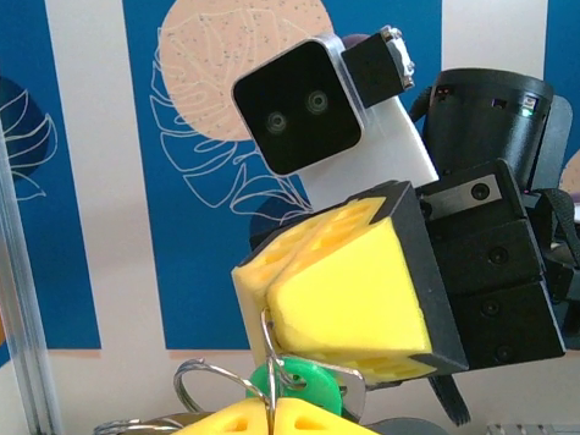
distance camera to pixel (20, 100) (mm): 689
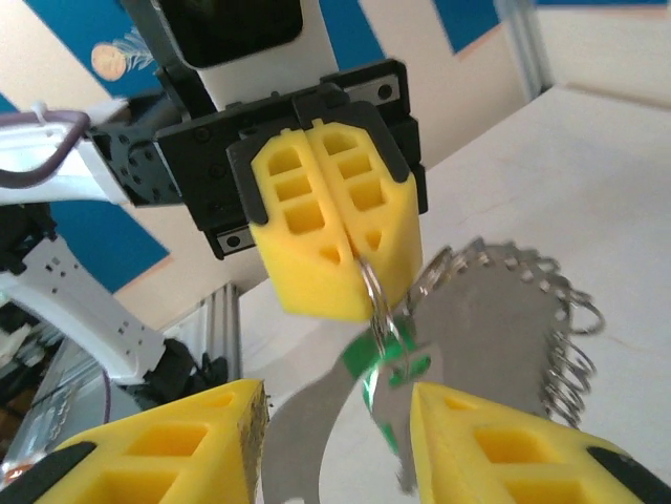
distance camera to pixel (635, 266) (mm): 420
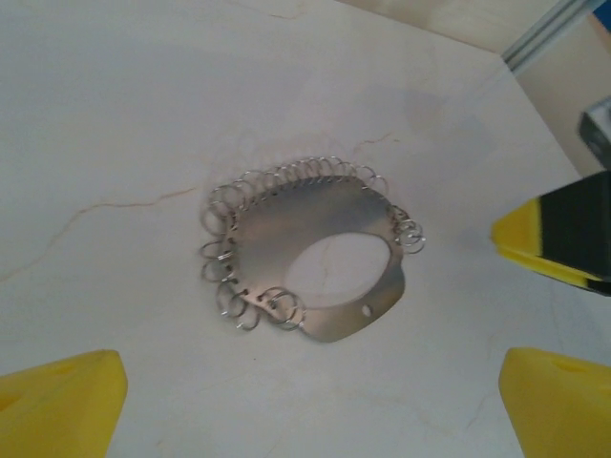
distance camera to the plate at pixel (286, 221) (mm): 274
